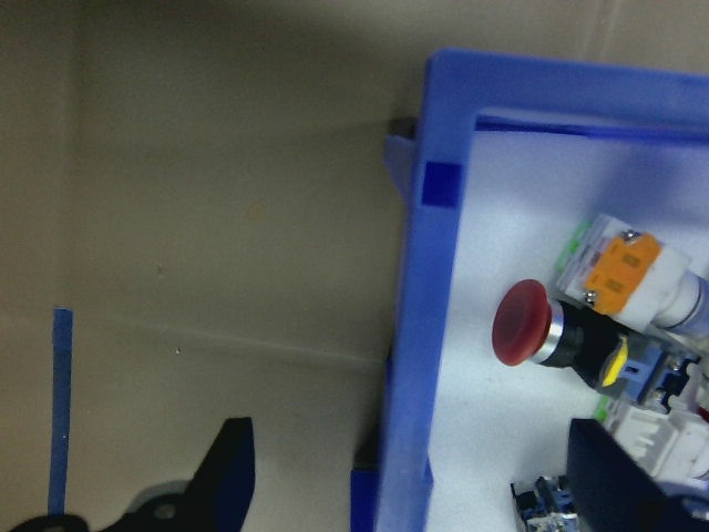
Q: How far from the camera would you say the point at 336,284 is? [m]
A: 0.250
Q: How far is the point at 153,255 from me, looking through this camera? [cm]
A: 24.5
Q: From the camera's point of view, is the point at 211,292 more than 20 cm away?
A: Yes.
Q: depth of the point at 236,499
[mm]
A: 125
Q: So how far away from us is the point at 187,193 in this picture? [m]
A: 0.240
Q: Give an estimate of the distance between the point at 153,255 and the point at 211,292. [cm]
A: 3.2
